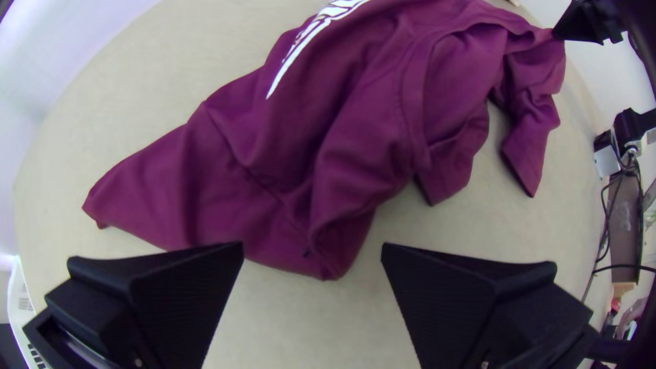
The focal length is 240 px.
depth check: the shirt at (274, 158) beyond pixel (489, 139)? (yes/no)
No.
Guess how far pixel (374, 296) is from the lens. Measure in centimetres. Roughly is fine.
The estimated depth of pixel (374, 296) from the camera is 14 centimetres.
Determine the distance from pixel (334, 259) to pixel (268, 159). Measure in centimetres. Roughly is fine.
As the crow flies, pixel (334, 259) to pixel (268, 159) is 7 centimetres.
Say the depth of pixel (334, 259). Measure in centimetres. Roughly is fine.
Pixel (334, 259) sits 14 centimetres from the camera.
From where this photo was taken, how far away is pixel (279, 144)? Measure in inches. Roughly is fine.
The distance between the lens and pixel (279, 144) is 5 inches.
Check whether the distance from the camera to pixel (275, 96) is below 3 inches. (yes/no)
No.
